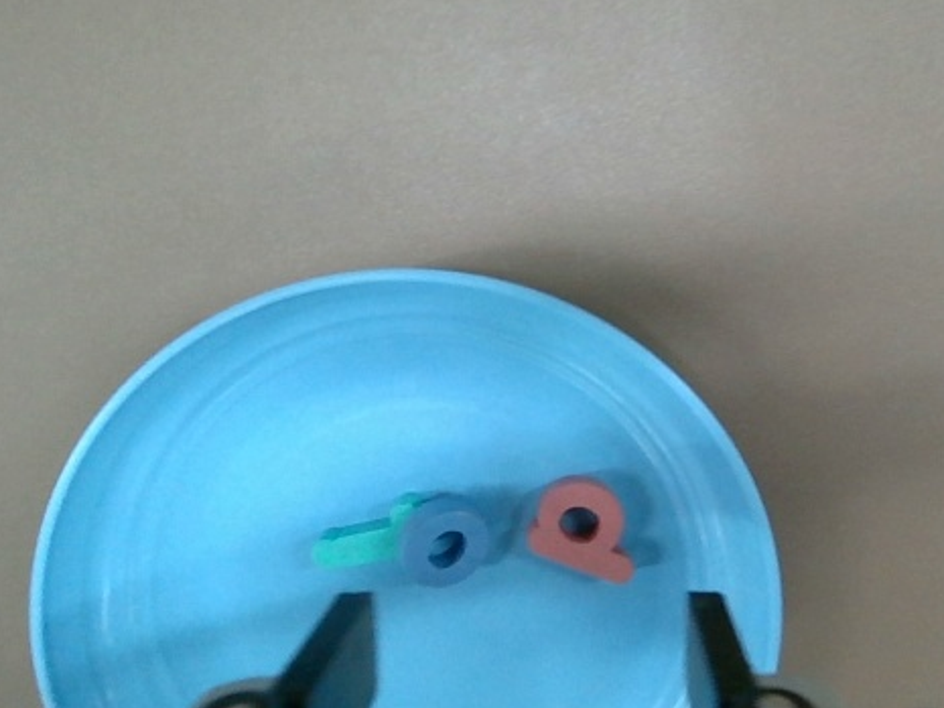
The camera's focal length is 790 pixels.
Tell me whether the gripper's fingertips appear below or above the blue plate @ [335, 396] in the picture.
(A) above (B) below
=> B
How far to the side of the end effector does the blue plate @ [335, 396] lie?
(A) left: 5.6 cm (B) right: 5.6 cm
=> A
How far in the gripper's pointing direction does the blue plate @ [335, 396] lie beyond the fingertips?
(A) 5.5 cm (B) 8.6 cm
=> A
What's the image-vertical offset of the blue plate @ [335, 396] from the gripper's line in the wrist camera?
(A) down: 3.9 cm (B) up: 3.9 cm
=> B
